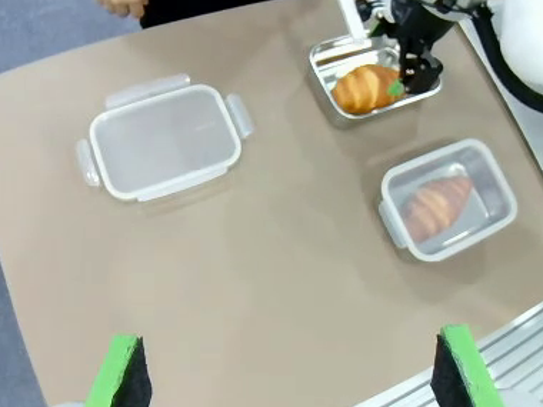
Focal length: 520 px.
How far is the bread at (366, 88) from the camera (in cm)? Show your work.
Actual size ≈ 6.4 cm
Opposite edges: (359, 67), (374, 109)
Size in the image = √((374 − 359)² + (109 − 67)²) = 45 px
Depth = focal length × actual size ÷ size in the image = 520 × 6.4 ÷ 45 = 74.0 cm
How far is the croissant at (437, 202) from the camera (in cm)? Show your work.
Actual size ≈ 6.7 cm
Opposite edges: (427, 182), (449, 226)
Size in the image = √((449 − 427)² + (226 − 182)²) = 49 px
Depth = focal length × actual size ÷ size in the image = 520 × 6.7 ÷ 49 = 71.1 cm
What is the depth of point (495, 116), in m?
0.808
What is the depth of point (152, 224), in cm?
63.6
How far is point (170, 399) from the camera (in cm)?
57.6
